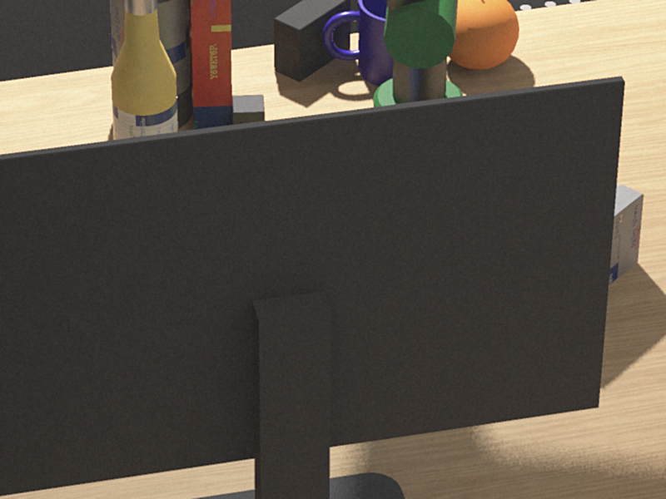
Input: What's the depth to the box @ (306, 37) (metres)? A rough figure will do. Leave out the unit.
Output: 2.9
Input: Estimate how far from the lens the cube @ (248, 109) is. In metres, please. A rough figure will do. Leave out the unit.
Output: 2.8
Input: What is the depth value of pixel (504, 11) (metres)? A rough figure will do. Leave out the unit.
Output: 2.9
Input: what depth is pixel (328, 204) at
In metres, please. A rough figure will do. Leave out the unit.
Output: 2.1
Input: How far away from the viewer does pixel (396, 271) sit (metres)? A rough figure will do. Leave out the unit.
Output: 2.2
